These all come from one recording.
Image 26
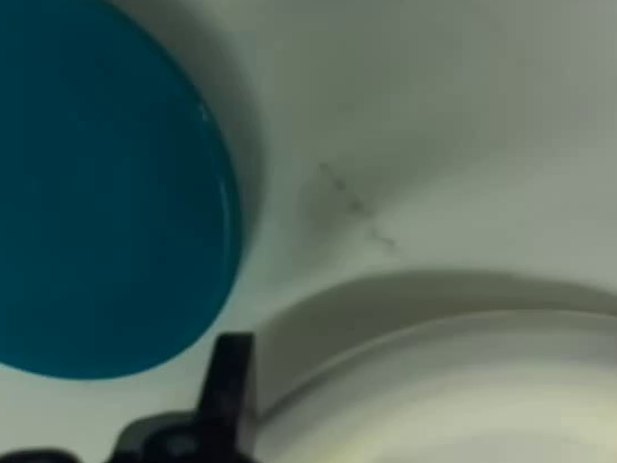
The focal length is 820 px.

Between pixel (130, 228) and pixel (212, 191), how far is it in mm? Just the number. 23
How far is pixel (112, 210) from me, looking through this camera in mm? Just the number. 181
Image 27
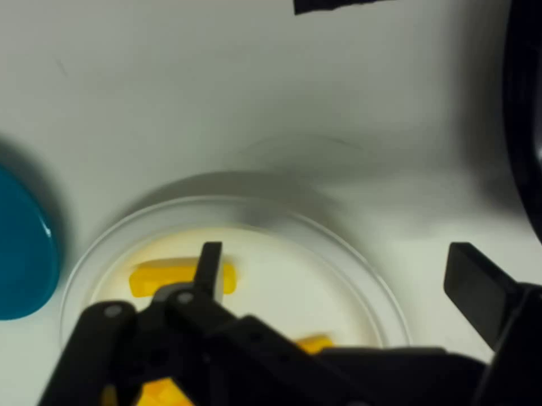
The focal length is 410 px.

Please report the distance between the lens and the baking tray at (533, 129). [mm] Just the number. 140
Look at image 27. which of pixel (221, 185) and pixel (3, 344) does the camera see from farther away pixel (3, 344)
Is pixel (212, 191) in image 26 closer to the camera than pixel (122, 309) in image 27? No
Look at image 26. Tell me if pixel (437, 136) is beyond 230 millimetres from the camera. No
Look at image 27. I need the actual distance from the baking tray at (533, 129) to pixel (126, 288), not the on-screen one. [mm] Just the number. 190
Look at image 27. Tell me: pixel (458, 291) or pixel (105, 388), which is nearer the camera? pixel (105, 388)
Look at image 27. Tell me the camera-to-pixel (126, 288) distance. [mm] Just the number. 213
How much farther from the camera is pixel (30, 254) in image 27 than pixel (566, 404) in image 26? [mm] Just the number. 35
